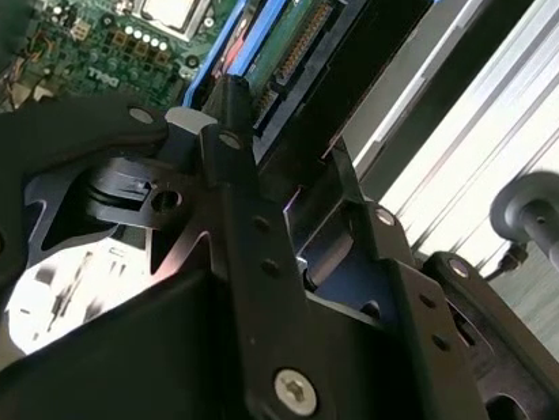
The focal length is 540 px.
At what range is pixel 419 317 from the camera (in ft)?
0.304

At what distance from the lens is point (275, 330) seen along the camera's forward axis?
7.4cm

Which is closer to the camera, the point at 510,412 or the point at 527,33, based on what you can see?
the point at 510,412

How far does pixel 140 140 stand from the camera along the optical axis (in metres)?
0.102

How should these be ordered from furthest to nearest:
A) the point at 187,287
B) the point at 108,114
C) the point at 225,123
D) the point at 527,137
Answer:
the point at 527,137
the point at 225,123
the point at 108,114
the point at 187,287

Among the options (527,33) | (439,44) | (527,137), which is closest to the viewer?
(439,44)

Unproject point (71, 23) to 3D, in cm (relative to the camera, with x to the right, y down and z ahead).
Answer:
(-16.4, -14.7, 40.3)

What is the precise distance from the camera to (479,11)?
0.902 feet

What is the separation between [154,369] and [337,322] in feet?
0.114

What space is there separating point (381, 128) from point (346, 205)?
190mm

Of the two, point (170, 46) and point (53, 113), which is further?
point (170, 46)

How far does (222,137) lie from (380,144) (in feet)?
0.697

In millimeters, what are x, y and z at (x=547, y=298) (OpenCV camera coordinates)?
(881, 288, 1866)

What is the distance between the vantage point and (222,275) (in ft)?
0.266

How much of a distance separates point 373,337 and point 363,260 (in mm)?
25

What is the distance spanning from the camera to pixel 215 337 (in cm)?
7.5

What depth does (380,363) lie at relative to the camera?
8.8cm

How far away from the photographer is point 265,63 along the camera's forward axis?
0.153 meters

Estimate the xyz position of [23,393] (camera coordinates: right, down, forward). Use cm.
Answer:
(-2.7, 2.0, 5.7)

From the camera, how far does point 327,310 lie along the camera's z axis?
9.3 cm

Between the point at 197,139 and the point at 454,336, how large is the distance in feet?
0.209

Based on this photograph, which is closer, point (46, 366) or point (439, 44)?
point (46, 366)
